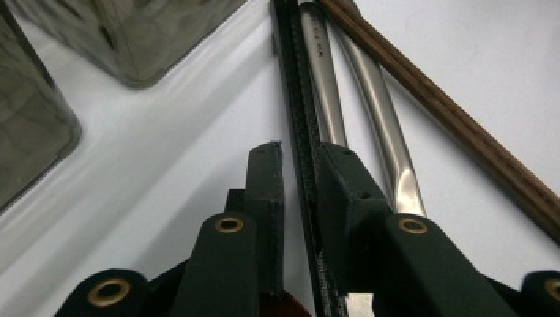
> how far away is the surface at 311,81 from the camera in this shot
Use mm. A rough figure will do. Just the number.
154
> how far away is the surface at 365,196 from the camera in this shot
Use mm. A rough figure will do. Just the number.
76
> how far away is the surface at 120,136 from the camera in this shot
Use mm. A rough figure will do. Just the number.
132
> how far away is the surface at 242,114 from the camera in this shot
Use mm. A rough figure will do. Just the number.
145
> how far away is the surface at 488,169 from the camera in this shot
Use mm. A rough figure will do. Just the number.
145
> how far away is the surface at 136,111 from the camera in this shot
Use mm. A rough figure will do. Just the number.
138
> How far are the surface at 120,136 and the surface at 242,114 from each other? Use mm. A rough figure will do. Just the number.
49
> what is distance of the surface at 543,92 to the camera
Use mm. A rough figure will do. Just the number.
177
